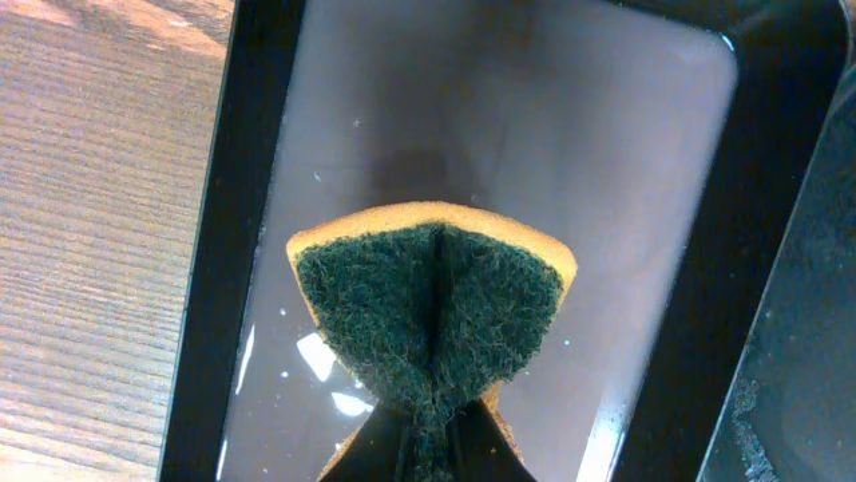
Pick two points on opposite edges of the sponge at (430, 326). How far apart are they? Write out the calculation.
Actual size ≈ 5.0 cm
Endpoints: (349, 370), (570, 252)
Size in pixels = √((570 − 349)² + (370 − 252)²) = 251 px
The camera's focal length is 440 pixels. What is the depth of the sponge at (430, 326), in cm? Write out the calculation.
Distance from the camera = focal length × actual size ÷ size in pixels = 440 × 5.0 ÷ 251 = 8.8 cm
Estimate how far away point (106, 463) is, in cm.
18.6
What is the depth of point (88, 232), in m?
0.172
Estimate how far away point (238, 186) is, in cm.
14.9
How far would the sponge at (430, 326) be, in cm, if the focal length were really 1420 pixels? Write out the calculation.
Distance from the camera = focal length × actual size ÷ size in pixels = 1420 × 5.0 ÷ 251 = 28.3 cm
